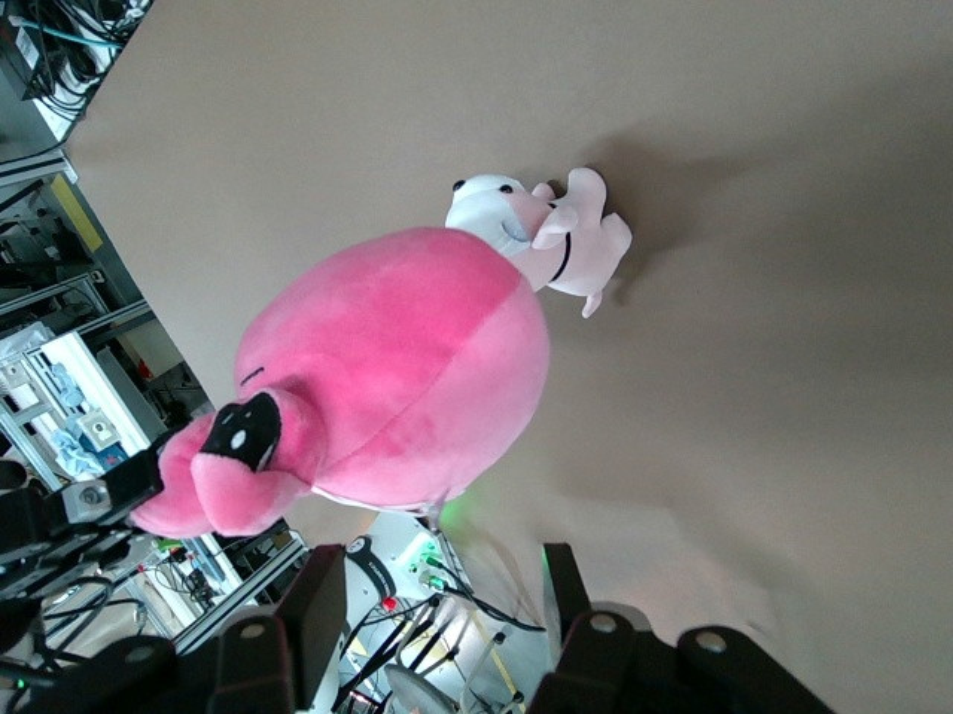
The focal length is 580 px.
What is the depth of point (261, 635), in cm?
11.1
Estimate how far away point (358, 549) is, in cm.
110.5
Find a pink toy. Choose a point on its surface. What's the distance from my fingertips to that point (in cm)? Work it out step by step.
Where the fingertips would meet: at (442, 568), depth: about 16.4 cm
Pink toy: at (392, 372), depth: about 27.9 cm
Ahead = object depth - fingertip depth = 27.9 - 16.4 = 11.5 cm
Right of the fingertips: about -3.2 cm
Down from the fingertips: about -5.3 cm
Distance = sqrt(ahead^2 + right^2 + down^2) = sqrt(11.5^2 + (-3.2)^2 + (-5.3)^2) = 13.1 cm
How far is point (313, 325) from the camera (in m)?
0.287
